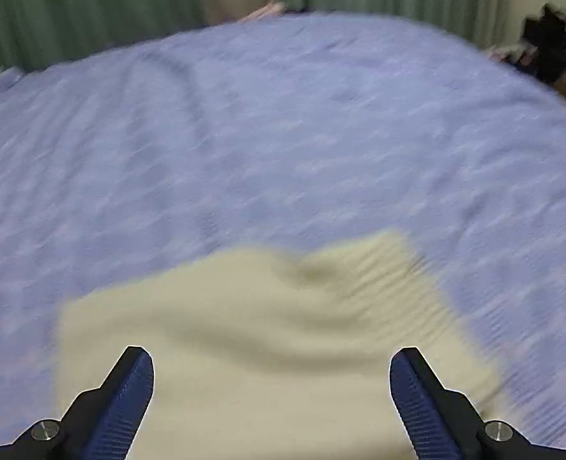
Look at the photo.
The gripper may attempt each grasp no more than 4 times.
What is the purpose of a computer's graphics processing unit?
It performs many calculations in parallel, chiefly to render images and video.
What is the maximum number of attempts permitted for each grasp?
4 attempts
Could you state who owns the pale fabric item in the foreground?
The photo does not show who owns it, so I cannot tell.
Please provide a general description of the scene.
A pale cream or khaki piece of fabric lies on a bluish-purple covered surface that resembles a bed. Two dark gripper fingers enter from the bottom of the view, and greenish drapery is visible in the background. The image is somewhat blurry.
how far the purple bedspread at (213, 149) from the cream pants at (276, 392)
Report lengths in meters. Round it.
Close to 0.38 m.
Quick one: depth of the cream pants at (276, 392)? Report lengths in meters. Round it.
I'd say 0.24 m.
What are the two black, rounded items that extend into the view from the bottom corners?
They are the fingers of the gripper.
